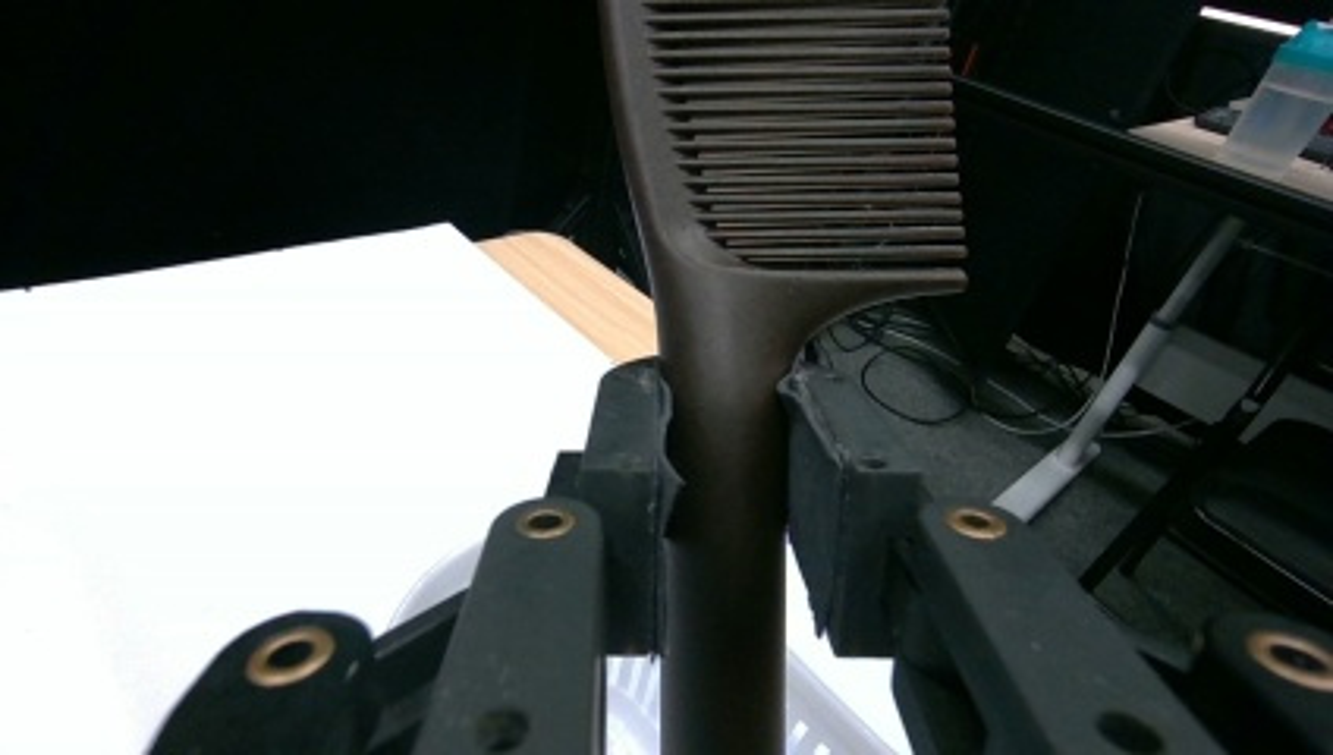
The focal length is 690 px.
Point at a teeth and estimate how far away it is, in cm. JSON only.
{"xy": [806, 108], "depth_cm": 9.7}
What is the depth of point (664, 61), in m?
0.10
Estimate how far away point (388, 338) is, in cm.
39.1
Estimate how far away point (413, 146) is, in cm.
80.7
